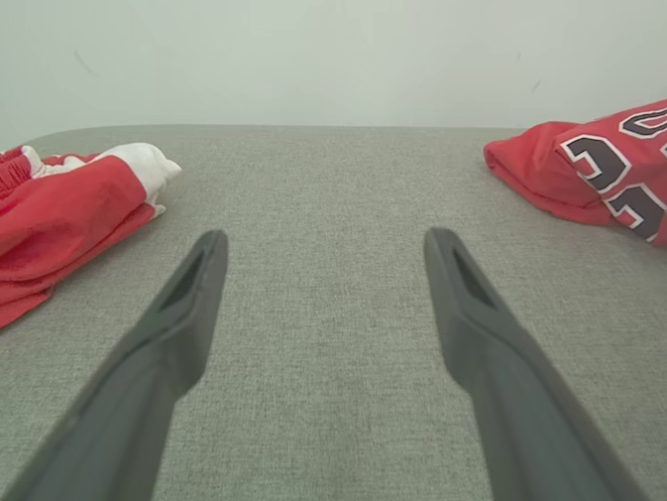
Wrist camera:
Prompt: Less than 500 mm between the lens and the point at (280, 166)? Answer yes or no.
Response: yes

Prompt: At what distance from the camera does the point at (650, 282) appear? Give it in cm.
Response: 28.6 cm

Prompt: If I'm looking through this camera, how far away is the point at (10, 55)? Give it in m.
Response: 0.584 m

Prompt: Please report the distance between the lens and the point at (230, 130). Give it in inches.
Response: 18.9 in

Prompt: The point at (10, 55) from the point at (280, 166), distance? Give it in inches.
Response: 17.8 in

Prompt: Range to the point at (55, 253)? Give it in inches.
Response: 9.8 in

